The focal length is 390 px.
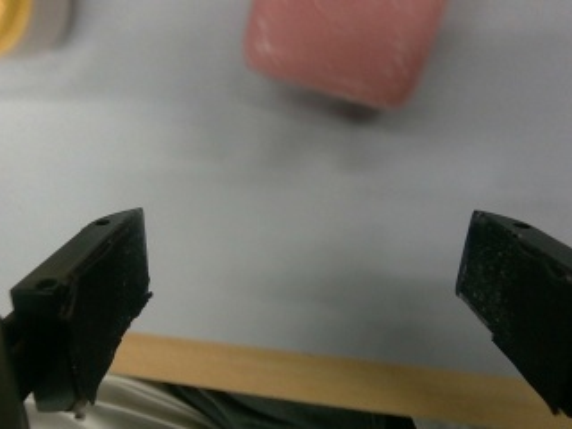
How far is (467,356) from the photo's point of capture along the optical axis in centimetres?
17.1

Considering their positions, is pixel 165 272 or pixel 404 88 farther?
pixel 165 272

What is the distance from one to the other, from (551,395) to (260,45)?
10.4 centimetres

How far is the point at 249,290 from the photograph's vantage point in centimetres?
17.0

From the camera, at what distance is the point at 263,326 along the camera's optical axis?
0.577ft

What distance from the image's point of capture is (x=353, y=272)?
0.534 feet

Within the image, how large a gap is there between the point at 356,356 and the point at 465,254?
0.095 meters

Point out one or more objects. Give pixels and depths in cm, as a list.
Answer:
- pink soap [344, 47]: 10.7 cm

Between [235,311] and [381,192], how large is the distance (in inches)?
3.26

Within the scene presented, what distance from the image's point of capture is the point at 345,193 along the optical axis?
0.498 ft

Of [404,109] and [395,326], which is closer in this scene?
[404,109]

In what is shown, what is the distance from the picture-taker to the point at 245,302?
0.566 ft

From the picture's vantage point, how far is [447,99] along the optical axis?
0.137 metres

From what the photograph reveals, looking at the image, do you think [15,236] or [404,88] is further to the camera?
[15,236]

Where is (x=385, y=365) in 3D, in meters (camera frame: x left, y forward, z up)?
(-0.047, 0.189, -0.073)

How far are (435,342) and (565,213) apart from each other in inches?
2.79

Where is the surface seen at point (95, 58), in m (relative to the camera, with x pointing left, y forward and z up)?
(0.072, 0.143, 0.059)

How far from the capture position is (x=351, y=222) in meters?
0.156
